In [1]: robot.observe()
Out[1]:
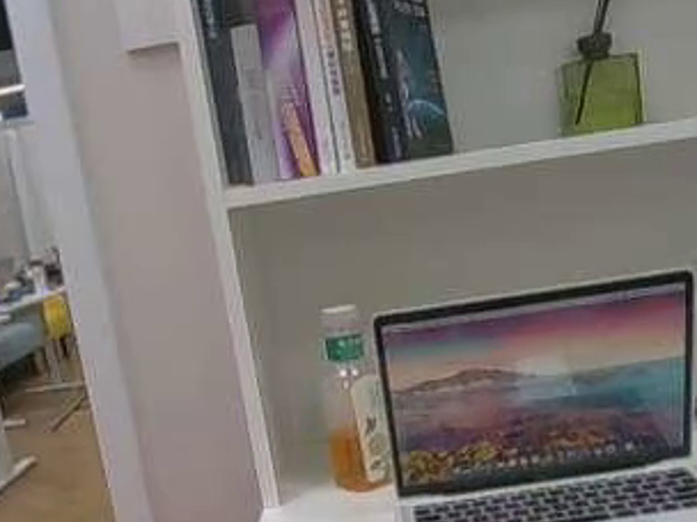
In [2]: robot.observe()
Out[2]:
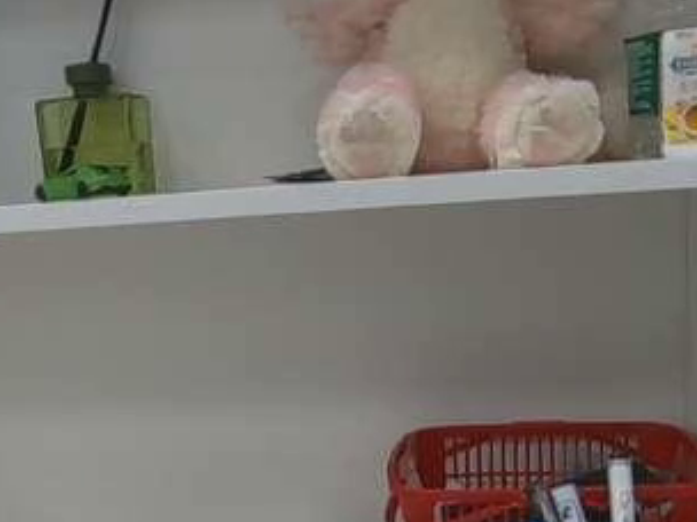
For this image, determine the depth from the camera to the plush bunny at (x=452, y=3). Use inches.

~28.0 inches.

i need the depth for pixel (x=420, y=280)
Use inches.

~33.7 inches.

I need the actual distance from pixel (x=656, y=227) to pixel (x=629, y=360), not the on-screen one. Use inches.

~4.7 inches.

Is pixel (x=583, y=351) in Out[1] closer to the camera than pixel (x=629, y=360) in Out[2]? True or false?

True.

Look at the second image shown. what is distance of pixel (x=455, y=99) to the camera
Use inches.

~27.4 inches.

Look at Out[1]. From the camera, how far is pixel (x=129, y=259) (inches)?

~6.1 inches.

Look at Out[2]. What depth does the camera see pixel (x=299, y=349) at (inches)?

~34.7 inches.

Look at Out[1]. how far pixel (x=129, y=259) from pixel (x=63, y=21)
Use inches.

~1.5 inches.

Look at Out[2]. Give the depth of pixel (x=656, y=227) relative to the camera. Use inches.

~32.2 inches.

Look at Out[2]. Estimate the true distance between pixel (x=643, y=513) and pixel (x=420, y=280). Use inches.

~11.7 inches.

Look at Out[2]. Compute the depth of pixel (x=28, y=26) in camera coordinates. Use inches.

~34.6 inches.

